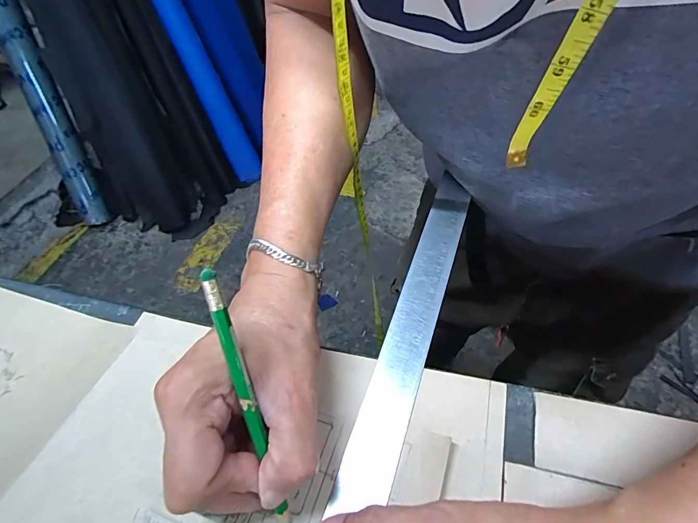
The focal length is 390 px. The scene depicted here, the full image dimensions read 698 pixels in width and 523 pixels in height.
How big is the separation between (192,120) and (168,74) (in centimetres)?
18.8

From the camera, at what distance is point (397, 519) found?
0.594 feet

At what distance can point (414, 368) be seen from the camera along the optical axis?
0.247 metres

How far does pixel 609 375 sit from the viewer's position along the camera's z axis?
47.7cm

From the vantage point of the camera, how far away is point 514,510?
170 mm

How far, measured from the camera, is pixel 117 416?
258 mm

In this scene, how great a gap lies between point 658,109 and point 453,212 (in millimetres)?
151

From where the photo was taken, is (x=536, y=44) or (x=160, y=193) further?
(x=160, y=193)

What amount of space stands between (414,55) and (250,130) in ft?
5.927

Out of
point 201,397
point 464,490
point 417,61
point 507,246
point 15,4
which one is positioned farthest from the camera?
point 15,4

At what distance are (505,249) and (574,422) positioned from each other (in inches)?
9.23

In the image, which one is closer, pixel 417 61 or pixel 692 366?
pixel 417 61

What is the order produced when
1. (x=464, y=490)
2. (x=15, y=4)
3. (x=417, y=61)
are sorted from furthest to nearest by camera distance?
(x=15, y=4) > (x=417, y=61) > (x=464, y=490)

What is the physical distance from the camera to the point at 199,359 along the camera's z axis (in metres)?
0.196

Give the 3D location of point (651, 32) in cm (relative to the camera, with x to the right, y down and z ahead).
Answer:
(15.3, -11.6, 18.3)

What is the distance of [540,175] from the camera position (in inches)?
10.43

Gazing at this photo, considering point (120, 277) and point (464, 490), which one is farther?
point (120, 277)

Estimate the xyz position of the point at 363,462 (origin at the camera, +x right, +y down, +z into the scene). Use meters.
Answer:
(0.009, 0.113, 0.221)

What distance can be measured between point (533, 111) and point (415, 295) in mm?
141

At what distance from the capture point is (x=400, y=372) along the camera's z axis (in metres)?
0.248

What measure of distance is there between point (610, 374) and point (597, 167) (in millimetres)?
356

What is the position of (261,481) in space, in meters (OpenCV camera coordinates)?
(-0.040, 0.103, 0.190)

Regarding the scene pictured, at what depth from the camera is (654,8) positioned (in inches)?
6.99
